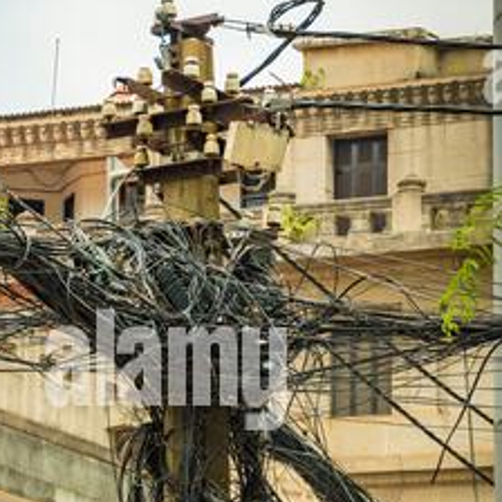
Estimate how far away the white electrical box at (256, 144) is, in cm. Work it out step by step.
Endpoints: (225, 147), (287, 147)
Real size ≈ 36.3 cm
Size in pixels = 287 - 225 = 62 px
Focal length ≈ 3060 px
Depth = focal length × real size / size in pixels = 3060 × 36.3 / 62 = 1791.6 cm
